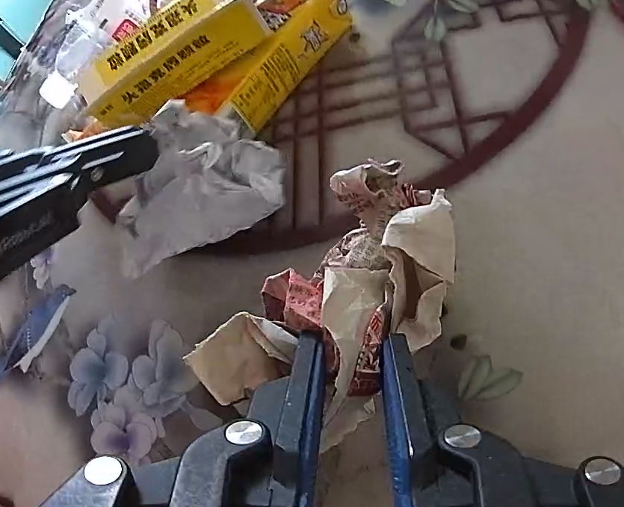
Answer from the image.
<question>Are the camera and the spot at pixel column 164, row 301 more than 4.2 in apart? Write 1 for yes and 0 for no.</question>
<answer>1</answer>
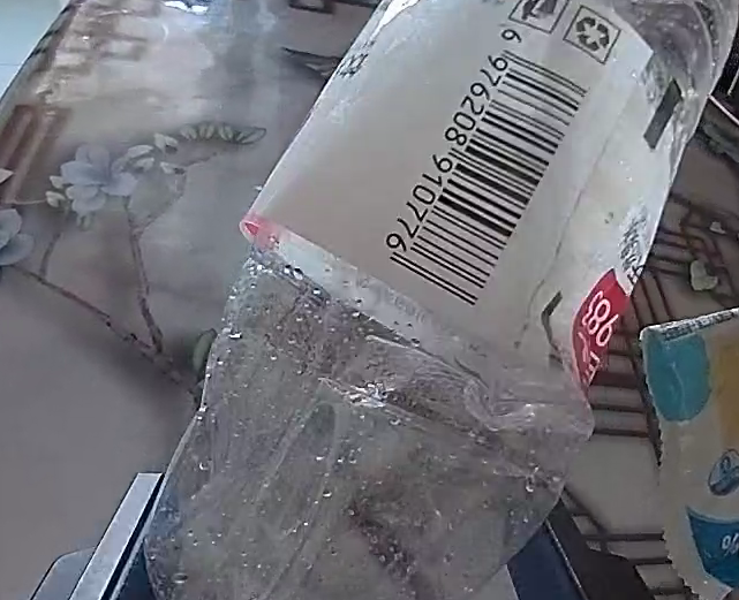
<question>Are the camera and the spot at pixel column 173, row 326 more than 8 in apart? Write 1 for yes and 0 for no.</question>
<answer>1</answer>
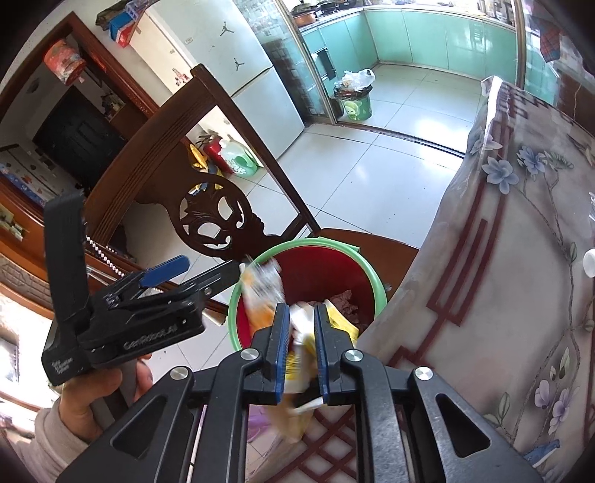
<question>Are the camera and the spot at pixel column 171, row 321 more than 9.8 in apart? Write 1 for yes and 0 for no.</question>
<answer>0</answer>
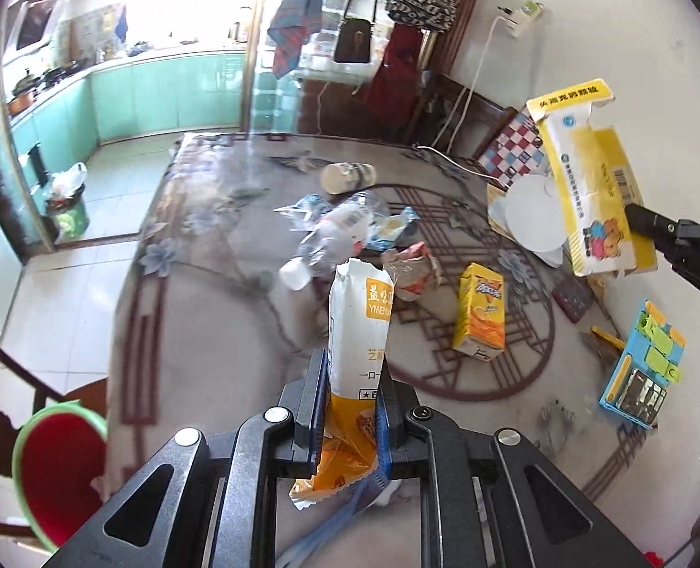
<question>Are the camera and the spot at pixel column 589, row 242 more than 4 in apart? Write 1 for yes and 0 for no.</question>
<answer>1</answer>
